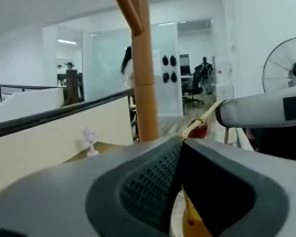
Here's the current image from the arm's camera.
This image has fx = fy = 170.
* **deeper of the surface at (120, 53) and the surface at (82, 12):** surface at (120, 53)
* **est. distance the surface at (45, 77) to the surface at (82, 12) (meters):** 1.70
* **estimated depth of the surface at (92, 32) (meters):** 4.24
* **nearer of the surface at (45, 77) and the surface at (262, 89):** surface at (262, 89)
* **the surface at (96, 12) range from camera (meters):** 2.21
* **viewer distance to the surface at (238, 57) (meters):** 1.63
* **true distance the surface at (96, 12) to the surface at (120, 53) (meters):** 2.03
